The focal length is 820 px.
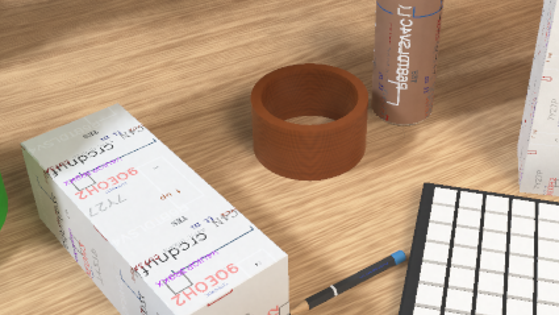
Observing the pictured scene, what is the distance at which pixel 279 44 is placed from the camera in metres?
0.79

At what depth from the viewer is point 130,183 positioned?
0.53 meters

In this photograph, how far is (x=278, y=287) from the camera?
48.9 cm

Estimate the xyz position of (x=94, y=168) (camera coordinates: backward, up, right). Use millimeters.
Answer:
(-543, -6, -118)

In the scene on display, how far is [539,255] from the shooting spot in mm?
540

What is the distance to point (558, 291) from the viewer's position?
515mm

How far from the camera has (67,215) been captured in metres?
0.54

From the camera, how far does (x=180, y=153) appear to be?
2.171 ft

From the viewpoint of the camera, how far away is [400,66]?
0.64 m

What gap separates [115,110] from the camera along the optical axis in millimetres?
591
